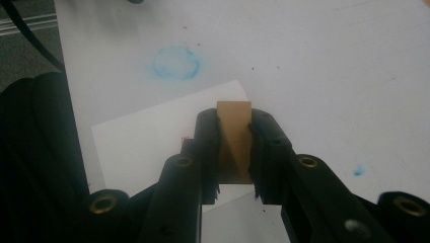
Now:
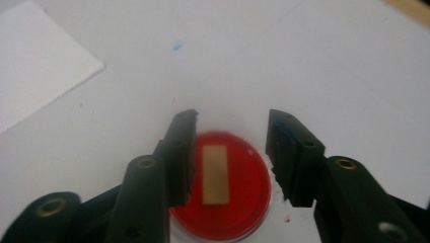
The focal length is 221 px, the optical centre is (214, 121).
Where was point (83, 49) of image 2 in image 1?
hidden
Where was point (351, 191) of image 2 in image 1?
on the gripper
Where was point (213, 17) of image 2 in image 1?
[397, 146]
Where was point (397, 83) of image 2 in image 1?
out of view
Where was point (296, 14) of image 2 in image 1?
out of view
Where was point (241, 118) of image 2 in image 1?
out of view
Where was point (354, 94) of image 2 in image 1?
out of view
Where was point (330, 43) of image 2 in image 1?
out of view
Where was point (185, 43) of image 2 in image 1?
[366, 169]
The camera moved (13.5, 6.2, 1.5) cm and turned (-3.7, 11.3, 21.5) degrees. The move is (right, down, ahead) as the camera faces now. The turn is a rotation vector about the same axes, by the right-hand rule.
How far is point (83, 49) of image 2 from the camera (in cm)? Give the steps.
In image 1: hidden, so can't triangulate
Depth by eye ~ 19.9 cm
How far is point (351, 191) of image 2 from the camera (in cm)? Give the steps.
In image 1: it moves with the camera, so can't triangulate
Depth by eye ~ 5.8 cm
